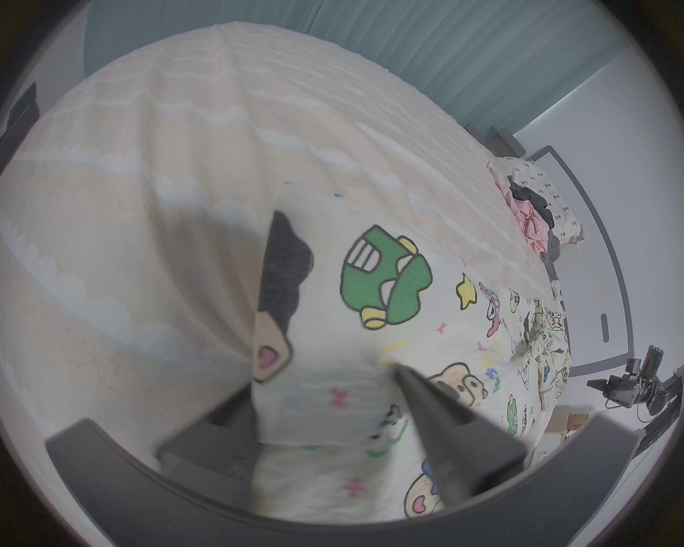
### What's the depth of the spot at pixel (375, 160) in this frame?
15 cm.

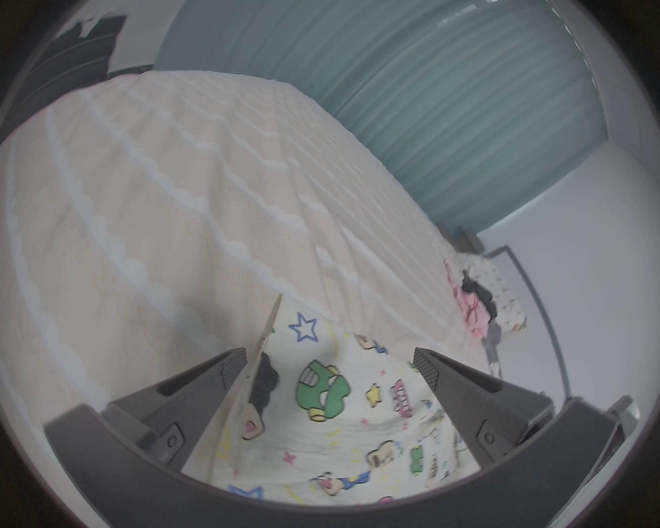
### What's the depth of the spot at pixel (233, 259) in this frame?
14 cm.

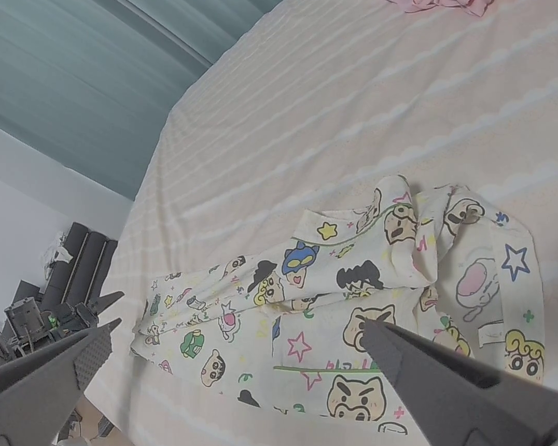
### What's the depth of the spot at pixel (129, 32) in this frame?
110 cm.

